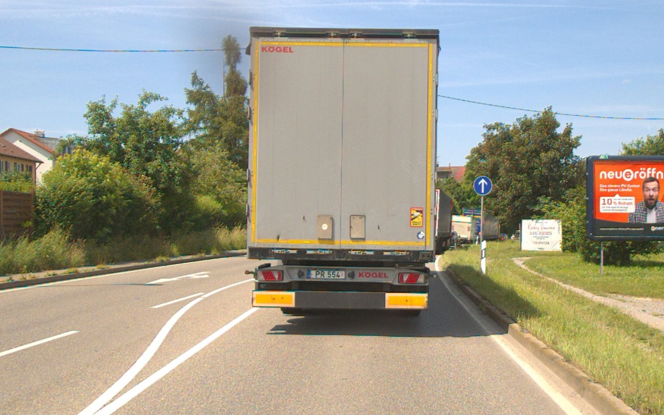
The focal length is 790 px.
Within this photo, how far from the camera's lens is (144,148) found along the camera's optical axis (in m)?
32.0

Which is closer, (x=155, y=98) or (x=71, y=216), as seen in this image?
(x=71, y=216)

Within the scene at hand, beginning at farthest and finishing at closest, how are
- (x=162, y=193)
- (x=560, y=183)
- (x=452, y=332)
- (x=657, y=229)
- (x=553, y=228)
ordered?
(x=560, y=183), (x=553, y=228), (x=162, y=193), (x=657, y=229), (x=452, y=332)

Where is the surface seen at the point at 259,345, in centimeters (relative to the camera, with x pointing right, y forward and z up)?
(-91, 1006, -166)

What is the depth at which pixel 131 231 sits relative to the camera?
2844 centimetres

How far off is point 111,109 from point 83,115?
1.40 m

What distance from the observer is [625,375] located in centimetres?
692

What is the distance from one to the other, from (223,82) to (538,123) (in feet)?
72.6

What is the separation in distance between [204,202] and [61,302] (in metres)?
24.1

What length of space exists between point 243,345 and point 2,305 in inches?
249

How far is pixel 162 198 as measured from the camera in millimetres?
33191

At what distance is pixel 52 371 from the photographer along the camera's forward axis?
820cm

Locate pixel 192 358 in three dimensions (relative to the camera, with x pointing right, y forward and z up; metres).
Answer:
(-1.56, 8.94, -1.61)

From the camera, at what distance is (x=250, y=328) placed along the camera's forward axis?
11.4m

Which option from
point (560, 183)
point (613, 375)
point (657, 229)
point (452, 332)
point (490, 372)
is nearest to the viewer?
point (613, 375)

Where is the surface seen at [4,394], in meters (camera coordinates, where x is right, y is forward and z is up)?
(-2.86, 7.08, -1.56)

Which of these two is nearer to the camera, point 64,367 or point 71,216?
point 64,367

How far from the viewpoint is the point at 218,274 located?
22478 millimetres

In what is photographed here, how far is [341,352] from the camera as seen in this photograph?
9.36 meters

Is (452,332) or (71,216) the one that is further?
(71,216)

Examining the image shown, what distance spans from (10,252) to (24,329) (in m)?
9.25

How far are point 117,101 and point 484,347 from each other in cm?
2583

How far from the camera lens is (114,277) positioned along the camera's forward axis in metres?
21.0
